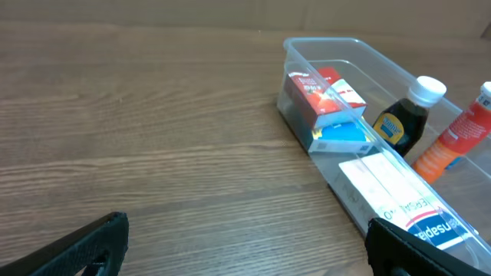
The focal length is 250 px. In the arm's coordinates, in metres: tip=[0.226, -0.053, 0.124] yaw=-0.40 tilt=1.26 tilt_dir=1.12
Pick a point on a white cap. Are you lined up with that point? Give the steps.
White cap: pixel (428, 89)
Going straight down, the gripper lands: below the picture
Offset right in the picture ~ 0.189 m
Offset up in the picture ~ 0.170 m
Picture right, in the arm's axes = (cos(yaw), sin(yaw)) = (cos(-0.40), sin(-0.40)) = (0.921, -0.389)
Picture up, in the arm's axes = (-sin(yaw), cos(yaw)) = (0.389, 0.921)
Move = offset right * picture right + offset up * picture up = 0.189 * (0.921, -0.389) + 0.170 * (0.389, 0.921) = (0.240, 0.083) m
Goal = tip + move = (0.226, -0.053) + (0.240, 0.083) = (0.466, 0.030) m
Distance to move = sqrt(0.240**2 + 0.083**2) = 0.254 m
Lined up (within 0.02 m)? 0.254 >= 0.02, so no
